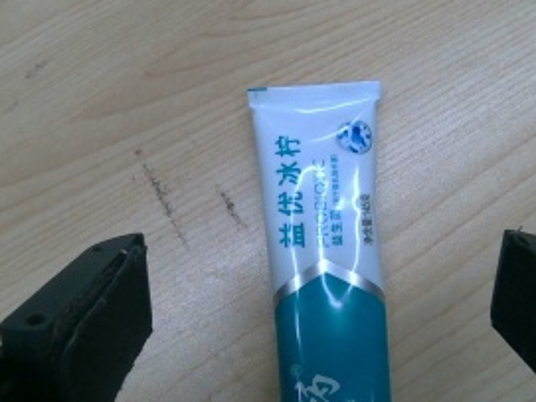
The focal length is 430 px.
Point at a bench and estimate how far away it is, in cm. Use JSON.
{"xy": [36, 111], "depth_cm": 17.0}
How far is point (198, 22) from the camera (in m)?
0.169
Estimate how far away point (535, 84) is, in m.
0.152
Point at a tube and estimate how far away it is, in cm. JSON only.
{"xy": [331, 280], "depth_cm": 13.1}
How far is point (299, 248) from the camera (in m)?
0.134
